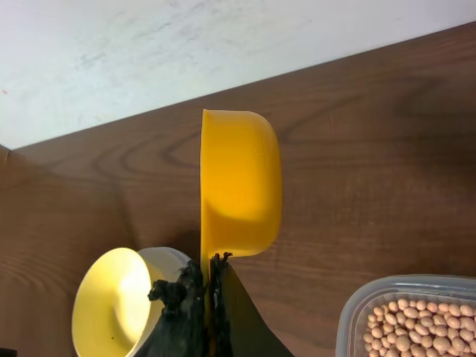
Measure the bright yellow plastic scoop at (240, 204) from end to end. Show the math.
Actual size ≈ 4.8 cm
Edge pixels: (240, 112), (240, 255)
Apparent size = 255 − 112 = 143 px
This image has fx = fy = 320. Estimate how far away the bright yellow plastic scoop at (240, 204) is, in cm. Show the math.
Depth = focal length × actual size / apparent size = 320 × 4.8 / 143 = 10.7 cm
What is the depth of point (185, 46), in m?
0.446
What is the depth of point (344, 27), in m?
0.366
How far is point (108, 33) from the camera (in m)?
0.456
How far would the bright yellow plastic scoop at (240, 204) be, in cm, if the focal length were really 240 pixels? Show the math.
Depth = focal length × actual size / apparent size = 240 × 4.8 / 143 = 8.1 cm
